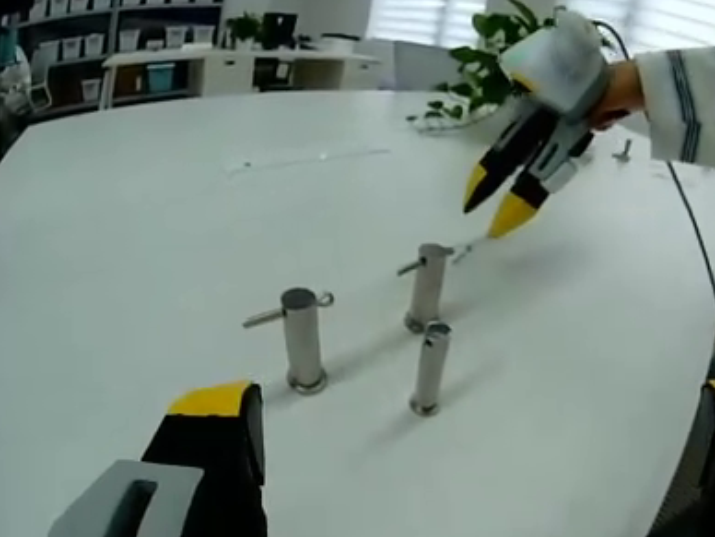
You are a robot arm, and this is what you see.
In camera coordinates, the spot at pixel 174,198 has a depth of 43.4 cm.
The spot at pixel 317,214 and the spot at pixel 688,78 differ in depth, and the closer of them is the spot at pixel 688,78.
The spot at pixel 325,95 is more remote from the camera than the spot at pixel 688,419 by 90.4 cm.
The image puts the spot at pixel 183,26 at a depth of 375.8 cm.
